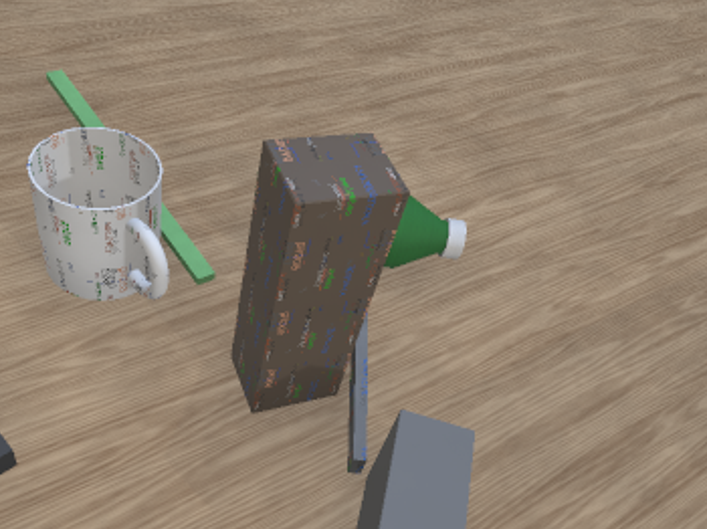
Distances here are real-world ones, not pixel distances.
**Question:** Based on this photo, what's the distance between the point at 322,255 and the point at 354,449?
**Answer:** 0.134 m

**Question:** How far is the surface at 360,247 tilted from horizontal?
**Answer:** 90 deg

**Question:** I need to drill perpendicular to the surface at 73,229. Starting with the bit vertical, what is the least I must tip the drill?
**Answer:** 90 deg

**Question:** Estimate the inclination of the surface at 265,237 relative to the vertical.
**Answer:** 0 deg

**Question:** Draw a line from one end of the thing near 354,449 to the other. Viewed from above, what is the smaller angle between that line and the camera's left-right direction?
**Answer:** 89 deg

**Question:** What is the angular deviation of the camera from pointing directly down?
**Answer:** 46 deg

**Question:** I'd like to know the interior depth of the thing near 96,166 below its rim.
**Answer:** 0.080 m

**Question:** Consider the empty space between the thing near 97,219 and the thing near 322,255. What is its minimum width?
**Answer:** 0.048 m

